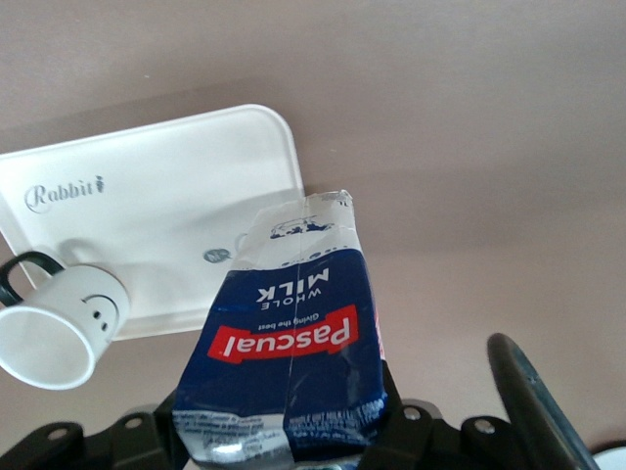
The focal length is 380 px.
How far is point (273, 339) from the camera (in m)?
0.132
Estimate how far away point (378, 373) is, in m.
0.112
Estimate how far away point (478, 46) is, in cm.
30.4
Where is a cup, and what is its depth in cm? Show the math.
Position in the image: (57, 330)
Endpoints: (38, 386), (70, 266)
Span in the image = √((70 − 38)² + (386 − 266)²) = 124 px
True span ≈ 11.5 cm
Distance from the camera = focal length × true span / span in the image = 380 × 11.5 / 124 = 35.2 cm
